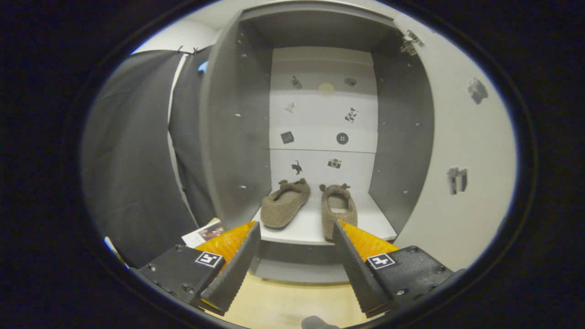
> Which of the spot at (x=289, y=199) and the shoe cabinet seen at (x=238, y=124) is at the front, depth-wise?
The shoe cabinet seen at (x=238, y=124)
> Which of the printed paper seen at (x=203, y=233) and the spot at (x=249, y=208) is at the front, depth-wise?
The spot at (x=249, y=208)
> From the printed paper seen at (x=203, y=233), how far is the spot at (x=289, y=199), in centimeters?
46.9 cm
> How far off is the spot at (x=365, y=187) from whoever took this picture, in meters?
0.490 m
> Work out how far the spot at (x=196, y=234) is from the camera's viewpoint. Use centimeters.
47.2 cm
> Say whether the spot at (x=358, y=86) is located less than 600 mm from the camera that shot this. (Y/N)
Y
